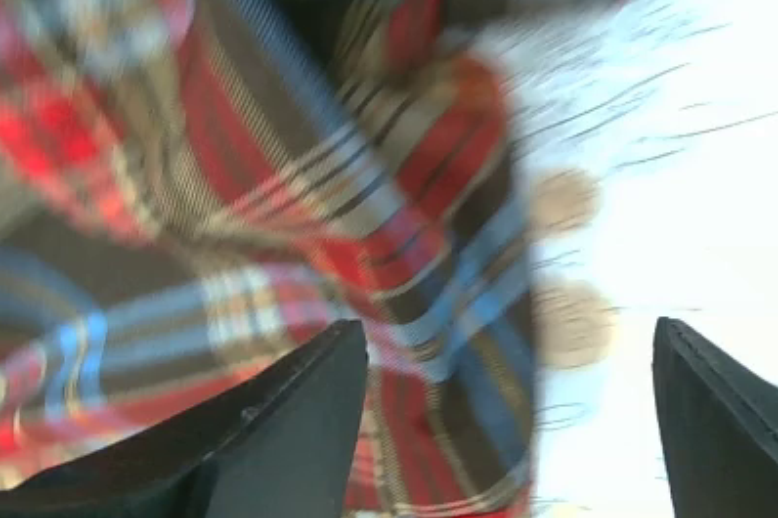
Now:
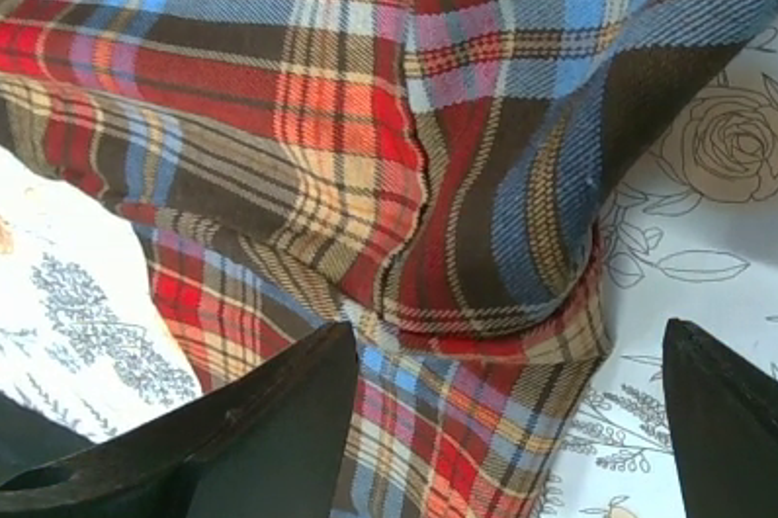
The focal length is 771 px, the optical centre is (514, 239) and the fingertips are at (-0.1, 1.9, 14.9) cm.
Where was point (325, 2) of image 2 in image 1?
[236, 316]
